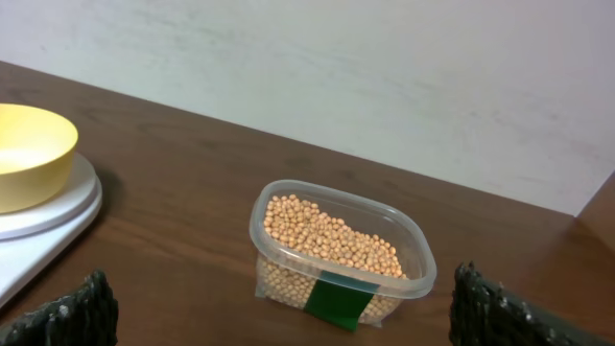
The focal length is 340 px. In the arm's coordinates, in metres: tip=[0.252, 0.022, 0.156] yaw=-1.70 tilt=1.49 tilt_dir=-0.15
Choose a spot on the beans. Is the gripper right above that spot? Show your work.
Beans: pixel (328, 235)
Going straight down, the gripper lands: below the image
Gap right in the image ≈ 0.069 m
Gap up in the image ≈ 0.188 m
Image right, in the arm's axes = (cos(yaw), sin(yaw)) = (cos(-1.70), sin(-1.70)) = (-0.129, -0.992)
Image up, in the arm's axes = (-sin(yaw), cos(yaw)) = (0.992, -0.129)
Move = gap right × image right + gap up × image up = 0.069 × (-0.129, -0.992) + 0.188 × (0.992, -0.129) = (0.178, -0.093) m
Goal = tip + move = (0.252, 0.022) + (0.178, -0.093) = (0.430, -0.071) m
Distance to move = √(0.178² + (-0.093)²) = 0.201 m
Lined up (within 0.02 m)? 0.201 ≥ 0.02, so no
